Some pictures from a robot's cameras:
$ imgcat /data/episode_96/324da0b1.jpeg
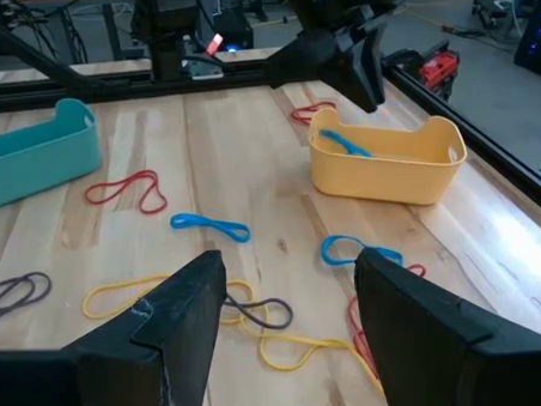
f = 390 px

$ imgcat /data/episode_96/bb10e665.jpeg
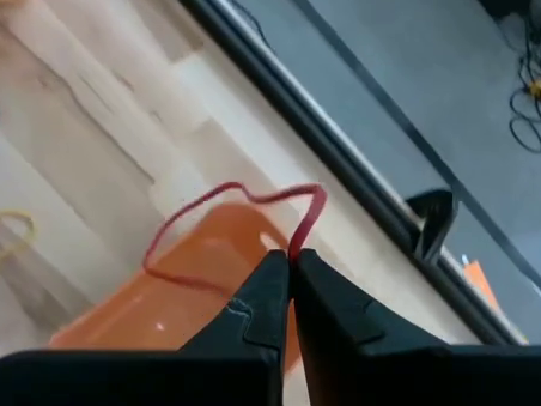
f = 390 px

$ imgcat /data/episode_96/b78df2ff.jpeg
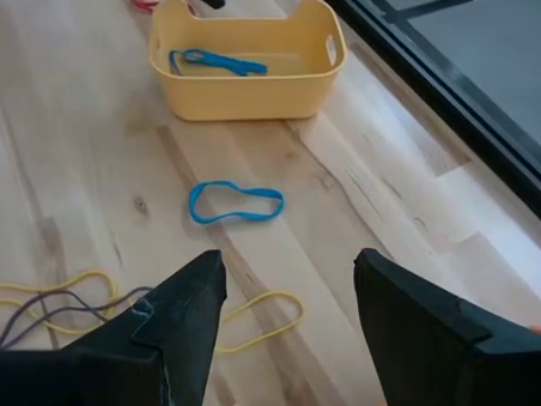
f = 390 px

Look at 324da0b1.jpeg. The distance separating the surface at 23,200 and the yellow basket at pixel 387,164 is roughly 38.6 cm.
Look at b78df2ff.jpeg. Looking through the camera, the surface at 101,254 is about 27.1 cm away.
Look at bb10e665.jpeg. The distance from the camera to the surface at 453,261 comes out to 35.4 cm.
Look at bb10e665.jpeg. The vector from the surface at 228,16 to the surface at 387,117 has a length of 140.7 cm.
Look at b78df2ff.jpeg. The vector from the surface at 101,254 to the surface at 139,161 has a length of 8.3 cm.
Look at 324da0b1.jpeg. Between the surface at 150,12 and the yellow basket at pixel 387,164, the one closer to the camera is the yellow basket at pixel 387,164.
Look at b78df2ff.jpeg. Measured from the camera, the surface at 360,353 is 25.1 cm away.
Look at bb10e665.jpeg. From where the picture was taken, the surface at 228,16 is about 33.7 cm away.
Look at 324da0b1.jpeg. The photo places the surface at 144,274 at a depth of 33.8 cm.
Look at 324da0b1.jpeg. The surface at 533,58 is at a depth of 300.2 cm.
